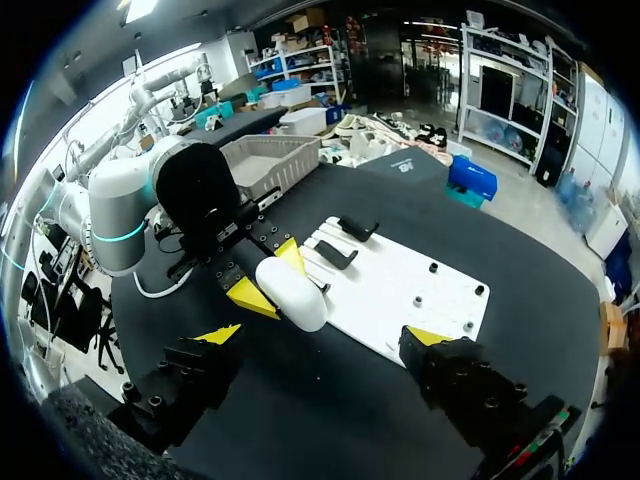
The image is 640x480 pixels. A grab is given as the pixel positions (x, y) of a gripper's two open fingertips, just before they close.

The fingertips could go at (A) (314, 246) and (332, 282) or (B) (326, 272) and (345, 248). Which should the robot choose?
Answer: B

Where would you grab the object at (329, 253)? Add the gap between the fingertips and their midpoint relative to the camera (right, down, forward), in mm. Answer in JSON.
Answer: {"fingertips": [[327, 270], [343, 250]], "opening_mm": 42, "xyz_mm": [17, 13, 309]}

